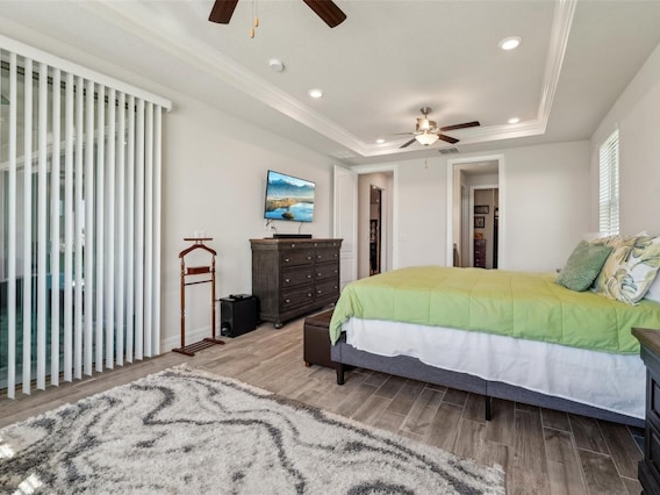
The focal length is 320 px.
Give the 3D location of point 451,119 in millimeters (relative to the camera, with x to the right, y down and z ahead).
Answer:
(1631, -1716, 4204)

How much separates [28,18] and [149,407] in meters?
2.69

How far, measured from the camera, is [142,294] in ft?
9.89

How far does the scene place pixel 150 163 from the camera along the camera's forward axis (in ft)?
9.92

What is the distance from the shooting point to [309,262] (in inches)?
175

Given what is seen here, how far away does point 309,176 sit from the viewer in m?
5.23

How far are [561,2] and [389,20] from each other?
3.70 feet

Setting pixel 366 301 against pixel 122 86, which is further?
pixel 122 86

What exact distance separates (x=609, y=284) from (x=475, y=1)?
79.7 inches

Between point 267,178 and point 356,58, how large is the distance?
1.94 metres

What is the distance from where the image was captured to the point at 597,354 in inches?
64.6

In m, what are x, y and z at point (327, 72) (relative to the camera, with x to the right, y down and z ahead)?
(-0.02, -1.70, 3.12)

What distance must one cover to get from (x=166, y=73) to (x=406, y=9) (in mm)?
2105

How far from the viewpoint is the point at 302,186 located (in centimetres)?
490

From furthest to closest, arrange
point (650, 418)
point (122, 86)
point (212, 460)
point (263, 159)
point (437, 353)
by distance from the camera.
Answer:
point (263, 159) > point (122, 86) > point (437, 353) > point (212, 460) > point (650, 418)

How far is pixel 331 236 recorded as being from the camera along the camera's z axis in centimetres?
582

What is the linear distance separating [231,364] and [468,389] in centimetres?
194

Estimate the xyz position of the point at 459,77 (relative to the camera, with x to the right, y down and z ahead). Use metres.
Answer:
(1.29, -1.69, 3.12)

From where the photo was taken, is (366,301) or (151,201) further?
(151,201)

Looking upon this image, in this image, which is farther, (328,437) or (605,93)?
(605,93)

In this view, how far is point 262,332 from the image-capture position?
379 cm

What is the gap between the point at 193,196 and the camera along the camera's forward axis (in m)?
3.50

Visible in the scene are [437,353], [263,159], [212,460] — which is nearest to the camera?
[212,460]
